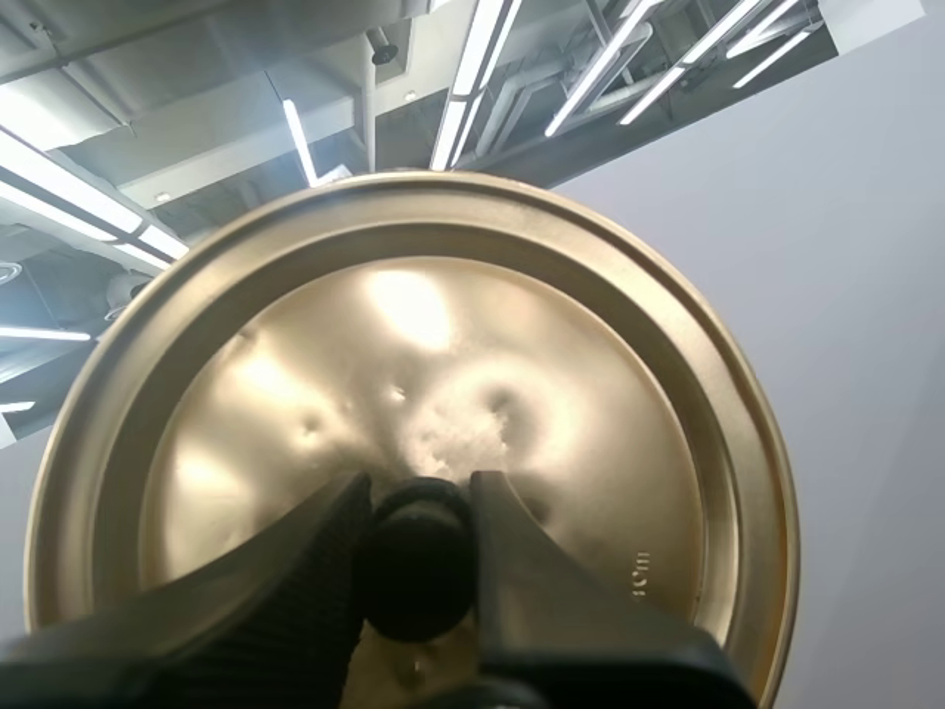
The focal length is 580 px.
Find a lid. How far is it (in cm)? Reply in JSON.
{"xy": [399, 325], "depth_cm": 15.2}
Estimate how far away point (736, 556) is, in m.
0.145
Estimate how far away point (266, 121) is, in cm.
299.2
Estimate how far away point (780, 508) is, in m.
0.146
